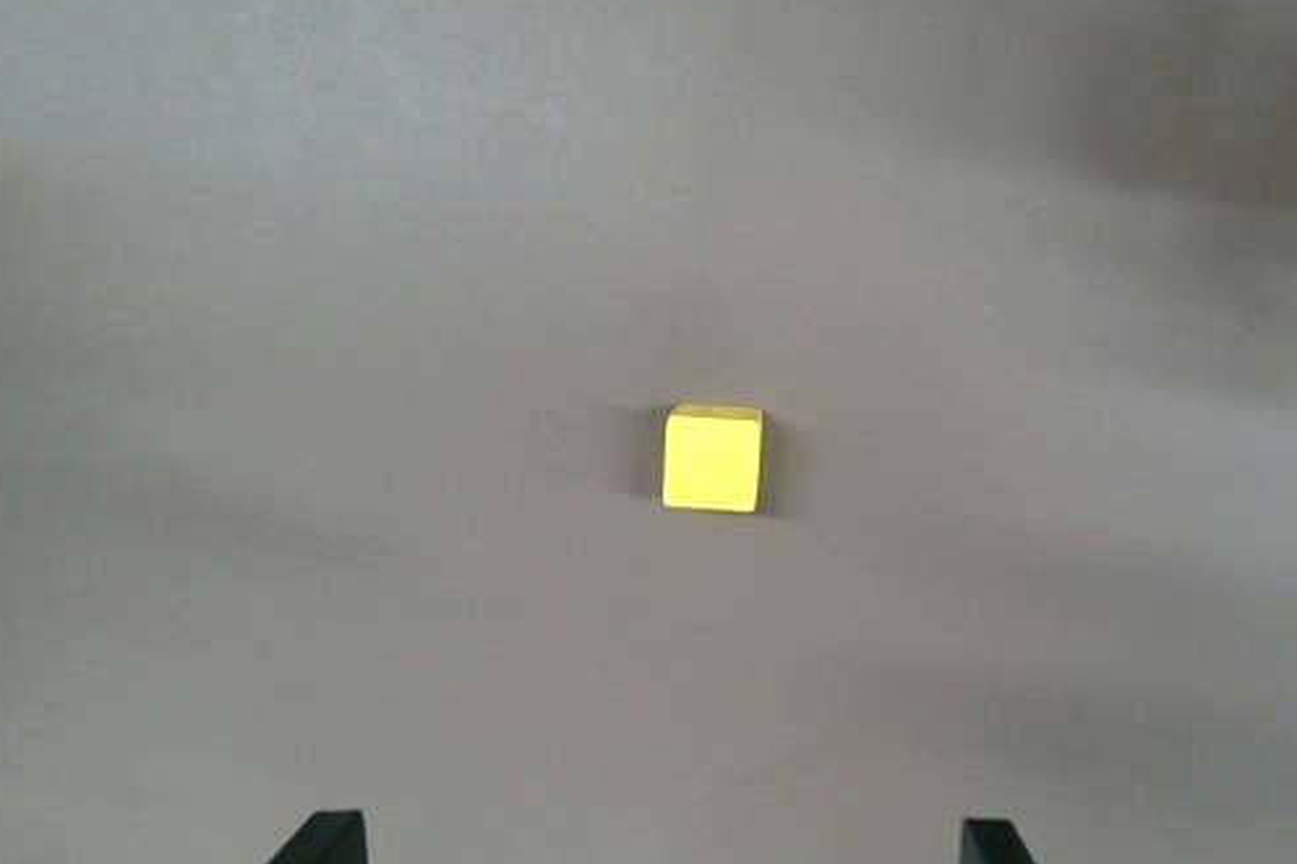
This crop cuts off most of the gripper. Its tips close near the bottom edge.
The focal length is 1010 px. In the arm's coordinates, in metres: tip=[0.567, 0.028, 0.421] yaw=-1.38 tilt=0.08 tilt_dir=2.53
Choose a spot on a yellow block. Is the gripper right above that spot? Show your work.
Yellow block: at (713, 445)
Spot straight below the gripper: (755, 466)
Gap right in the image ≈ -0.022 m
Gap up in the image ≈ 0.011 m
Image right, in the arm's axes = (cos(yaw), sin(yaw)) = (cos(-1.38), sin(-1.38)) = (0.190, -0.982)
Image up, in the arm's axes = (-sin(yaw), cos(yaw)) = (0.982, 0.190)
Move = gap right · image right + gap up · image up = -0.022 · (0.190, -0.982) + 0.011 · (0.982, 0.190) = (0.007, 0.024) m
New position = tip + move = (0.567, 0.028) + (0.007, 0.024) = (0.574, 0.052) m
Length of the move = √(0.007² + 0.024²) = 0.025 m
Lined up (within 0.02 m)? 0.025 ≥ 0.02, so no
